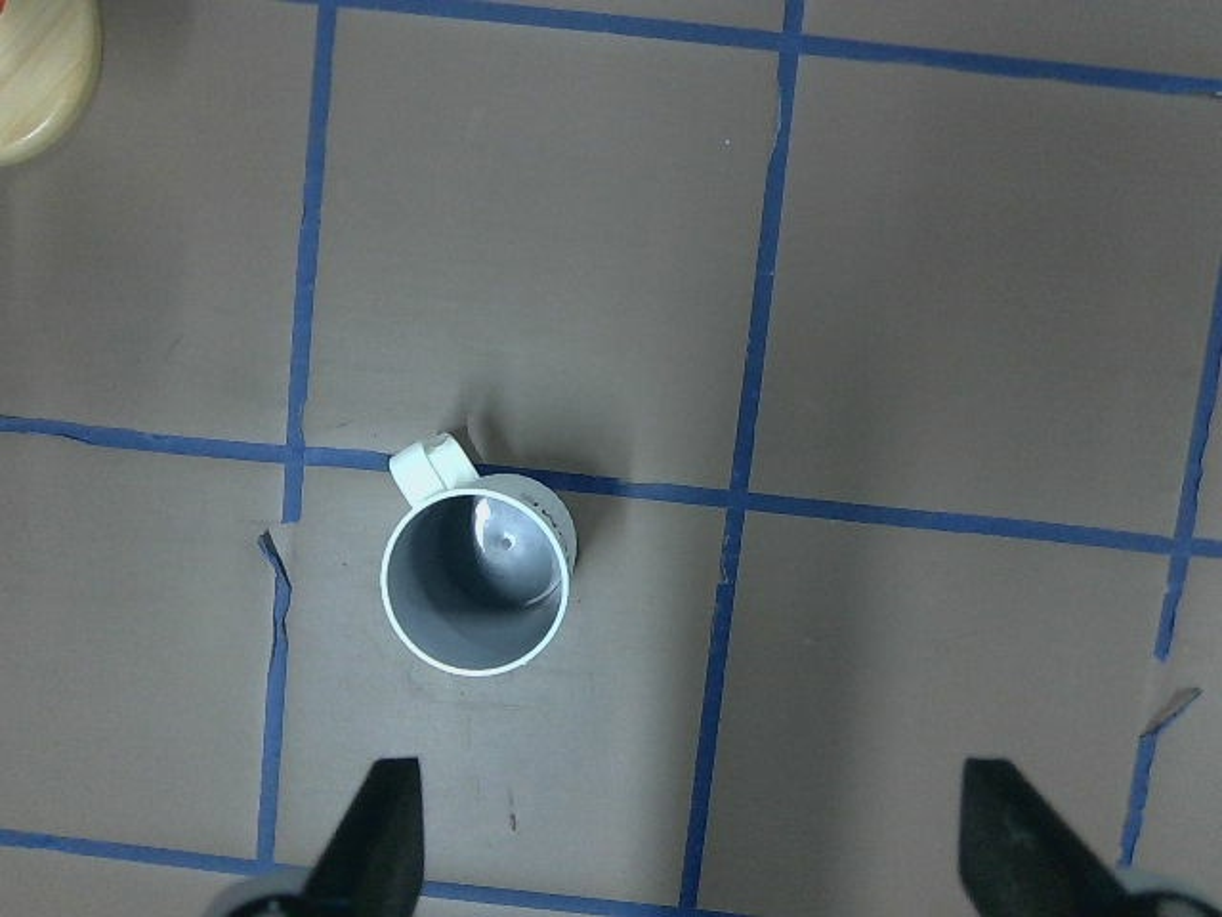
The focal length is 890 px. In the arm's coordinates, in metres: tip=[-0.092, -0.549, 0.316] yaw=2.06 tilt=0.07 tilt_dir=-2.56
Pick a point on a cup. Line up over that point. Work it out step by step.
Cup: pixel (482, 553)
Going straight down, the gripper lands at: (648, 542)
Gap right in the picture ≈ -0.090 m
Gap up in the picture ≈ -0.004 m
Picture right, in the arm's axes = (cos(yaw), sin(yaw)) = (cos(2.06), sin(2.06)) = (-0.470, 0.883)
Picture up, in the arm's axes = (-sin(yaw), cos(yaw)) = (-0.883, -0.470)
Move = gap right · picture right + gap up · picture up = -0.090 · (-0.470, 0.883) + (-0.004) · (-0.883, -0.470) = (0.046, -0.078) m
Goal = tip + move = (-0.092, -0.549) + (0.046, -0.078) = (-0.046, -0.627) m
Length of the move = √(0.046² + (-0.078)²) = 0.091 m
Lined up already (within 0.02 m)? 0.091 ≥ 0.02, so no
